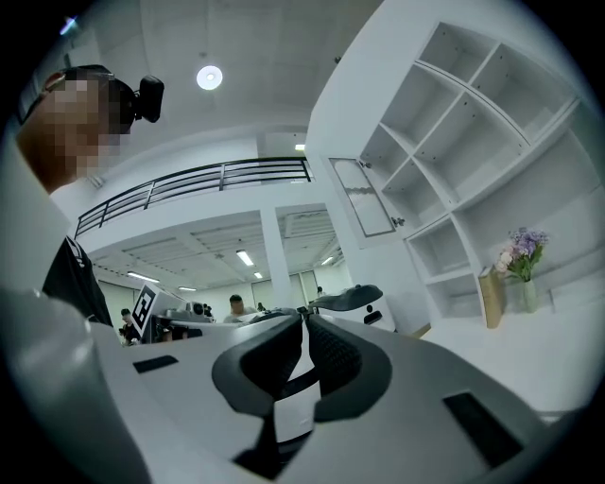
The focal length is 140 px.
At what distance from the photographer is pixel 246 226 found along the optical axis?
8.970 ft

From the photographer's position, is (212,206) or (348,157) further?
(212,206)

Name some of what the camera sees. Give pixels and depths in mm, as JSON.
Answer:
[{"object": "cabinet door", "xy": [368, 197], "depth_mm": 760}]

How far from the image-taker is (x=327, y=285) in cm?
550.6

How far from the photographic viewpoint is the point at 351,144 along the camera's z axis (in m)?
1.30

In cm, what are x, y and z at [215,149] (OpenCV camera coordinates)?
(-233.0, -246.3, 301.1)

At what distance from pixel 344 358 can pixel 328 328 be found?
22 millimetres

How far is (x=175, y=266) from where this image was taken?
11.276ft

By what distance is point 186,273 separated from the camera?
13.531 ft

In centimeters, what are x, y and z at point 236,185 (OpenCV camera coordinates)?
(-123.3, -106.3, 239.6)

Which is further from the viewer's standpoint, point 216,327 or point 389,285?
point 389,285

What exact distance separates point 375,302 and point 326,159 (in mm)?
1088

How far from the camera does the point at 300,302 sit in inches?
219.11

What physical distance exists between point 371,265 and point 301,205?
132.5 centimetres

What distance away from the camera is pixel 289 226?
2961 millimetres

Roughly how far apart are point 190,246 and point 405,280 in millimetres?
3530

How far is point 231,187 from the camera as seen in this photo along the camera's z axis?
235.9cm
